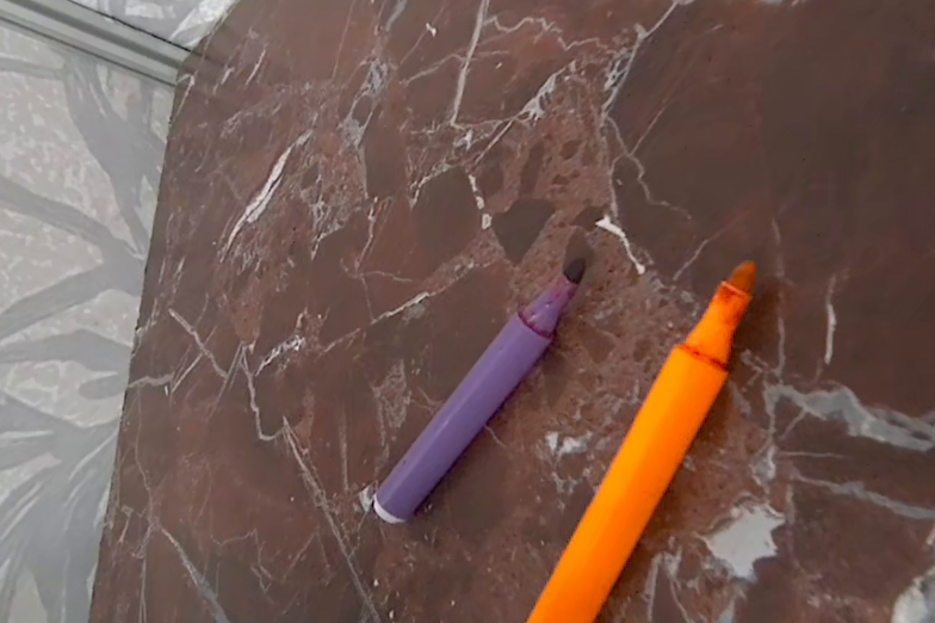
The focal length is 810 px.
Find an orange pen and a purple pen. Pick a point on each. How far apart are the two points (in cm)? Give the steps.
Orange pen: at (673, 411), depth ~ 21.2 cm
Purple pen: at (497, 371), depth ~ 27.2 cm
Difference in the image plane ~ 3.9 cm
Depth difference = 27.2 - 21.2 = 6.0 cm
Distance = sqrt(difference in the image plane**2 + depth difference**2) = sqrt(3.9**2 + 6.0**2) = 7.2 cm
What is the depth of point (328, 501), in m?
0.365
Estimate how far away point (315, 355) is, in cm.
40.3
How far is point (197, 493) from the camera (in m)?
0.491
